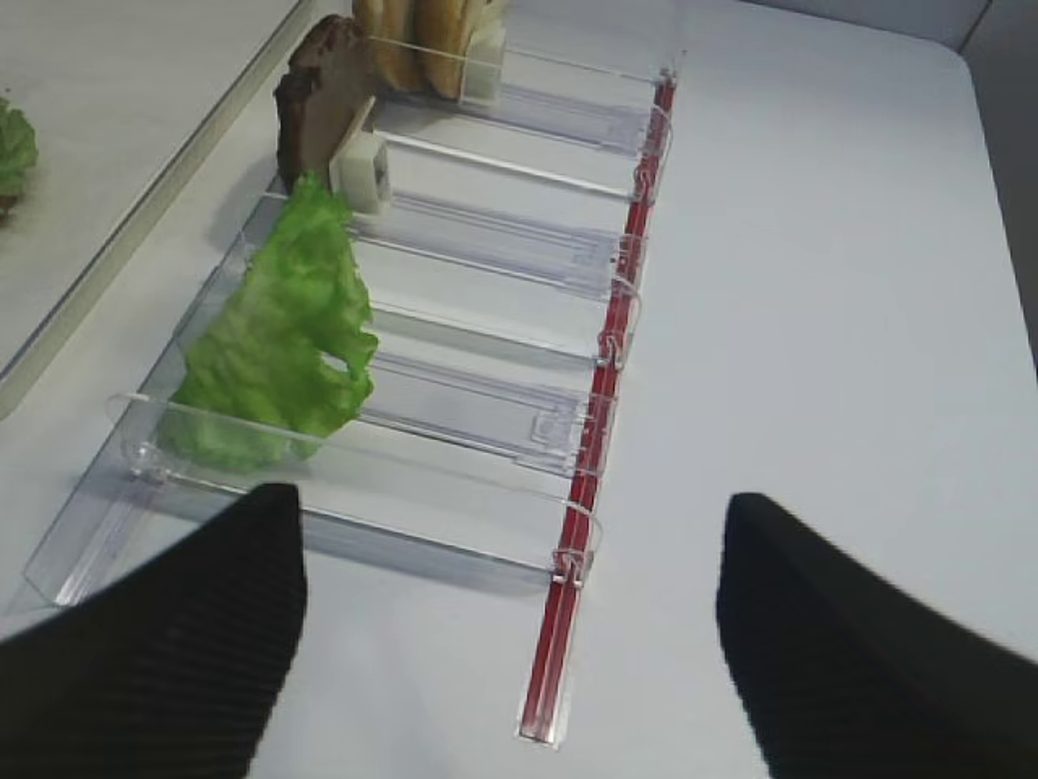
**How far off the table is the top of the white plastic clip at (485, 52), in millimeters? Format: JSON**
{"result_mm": 52}

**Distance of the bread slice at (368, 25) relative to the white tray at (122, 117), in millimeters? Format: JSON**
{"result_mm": 145}

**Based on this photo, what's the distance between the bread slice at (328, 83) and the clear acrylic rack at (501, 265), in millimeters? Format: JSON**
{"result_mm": 115}

